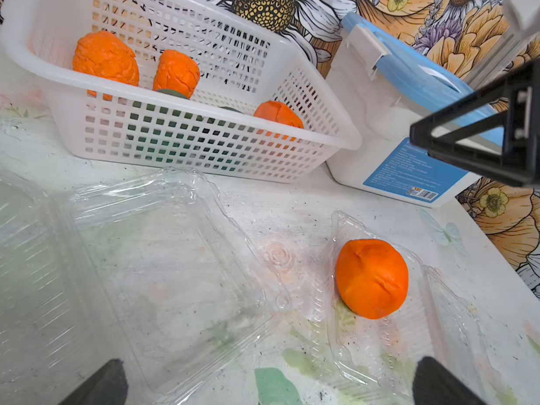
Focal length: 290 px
Q: What lateral correction lines the TCP up with the orange fruit seen at (372, 270)?
A) right 9.8 centimeters
B) left 9.8 centimeters
A: A
Q: The container seen at (389, 86): how far in front of the fingers, along the direction the hand points?
A) 132.7 centimeters
B) 34.4 centimeters
C) 260.7 centimeters
D) 67.5 centimeters
A: B
Q: lateral delta fingertips to the container seen at (389, 86)
A) right 14.9 centimeters
B) left 14.9 centimeters
A: A
Q: Camera distance of the orange fruit seen at (372, 270)?
A) 81.3 centimeters
B) 134.8 centimeters
C) 49.0 centimeters
D) 29.5 centimeters
A: D
Q: how far is the container seen at (389, 86) off the gripper line vertically in the hand cam
A) down 5.0 centimeters
B) up 5.0 centimeters
A: B
